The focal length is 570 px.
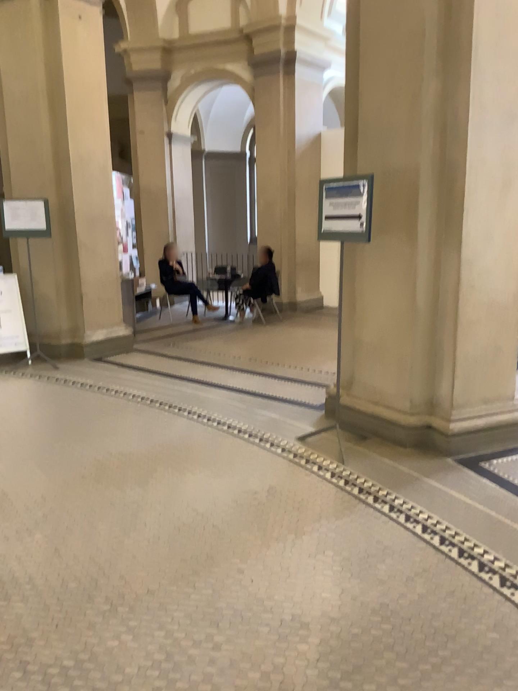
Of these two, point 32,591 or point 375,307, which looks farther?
point 375,307

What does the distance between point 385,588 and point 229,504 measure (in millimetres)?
1028

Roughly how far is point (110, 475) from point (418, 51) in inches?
129

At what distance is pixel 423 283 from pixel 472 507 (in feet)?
4.92

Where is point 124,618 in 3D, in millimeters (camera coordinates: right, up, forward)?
(-537, -1085, 2266)

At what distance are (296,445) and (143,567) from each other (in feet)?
5.38

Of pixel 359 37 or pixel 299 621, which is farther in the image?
pixel 359 37

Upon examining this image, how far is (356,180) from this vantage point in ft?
11.8

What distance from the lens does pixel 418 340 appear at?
3.93 metres

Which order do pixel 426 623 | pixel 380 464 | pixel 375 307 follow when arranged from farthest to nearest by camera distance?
pixel 375 307 → pixel 380 464 → pixel 426 623

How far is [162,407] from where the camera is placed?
4.83 metres

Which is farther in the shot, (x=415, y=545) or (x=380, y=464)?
(x=380, y=464)

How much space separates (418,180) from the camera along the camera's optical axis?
12.2 feet

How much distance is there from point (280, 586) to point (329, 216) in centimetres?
216

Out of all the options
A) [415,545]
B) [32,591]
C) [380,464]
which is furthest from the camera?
[380,464]

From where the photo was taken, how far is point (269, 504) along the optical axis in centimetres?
317

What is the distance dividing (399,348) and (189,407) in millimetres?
1833

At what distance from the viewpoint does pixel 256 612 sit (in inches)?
90.4

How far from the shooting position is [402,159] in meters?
3.77

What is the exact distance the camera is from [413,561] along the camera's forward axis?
8.59ft

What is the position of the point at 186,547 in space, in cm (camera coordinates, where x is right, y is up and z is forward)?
(-35, -98, 275)

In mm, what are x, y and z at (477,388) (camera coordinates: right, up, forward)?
(1481, -308, 3904)

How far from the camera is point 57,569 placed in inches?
102
